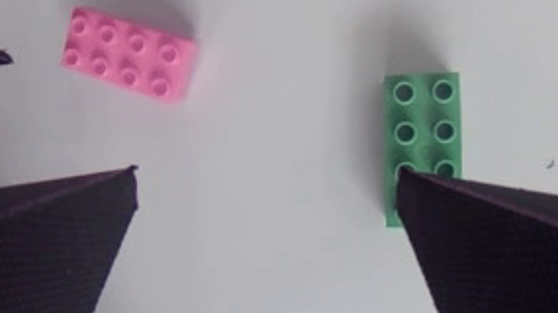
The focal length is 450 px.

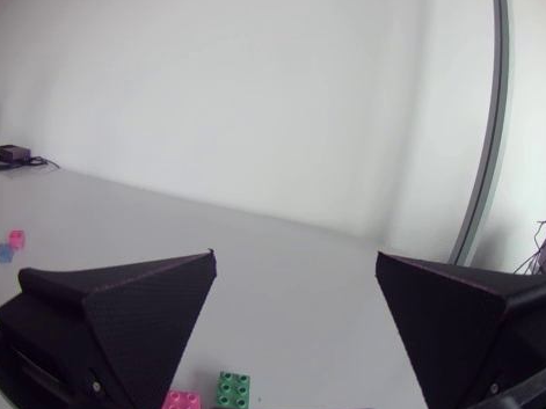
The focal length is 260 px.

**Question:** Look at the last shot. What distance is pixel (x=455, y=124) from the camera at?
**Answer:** I'd estimate 70.5 centimetres.

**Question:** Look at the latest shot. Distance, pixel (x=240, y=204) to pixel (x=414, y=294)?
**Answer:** ~75.4 centimetres

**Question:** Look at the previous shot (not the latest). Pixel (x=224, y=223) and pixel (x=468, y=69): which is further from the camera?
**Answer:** pixel (x=224, y=223)

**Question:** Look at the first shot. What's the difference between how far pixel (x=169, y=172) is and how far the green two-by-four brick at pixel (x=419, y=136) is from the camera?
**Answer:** Around 5.0 centimetres, I think.

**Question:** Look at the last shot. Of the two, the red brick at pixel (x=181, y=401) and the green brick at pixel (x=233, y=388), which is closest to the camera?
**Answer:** It's the red brick.

